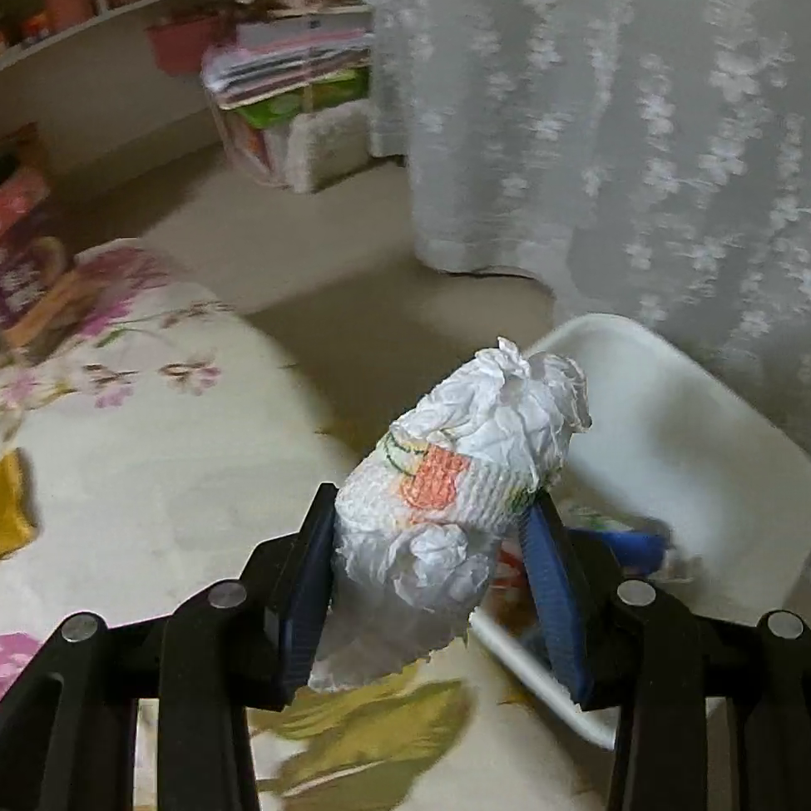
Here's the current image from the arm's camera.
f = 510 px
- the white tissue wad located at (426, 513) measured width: 3.4 centimetres
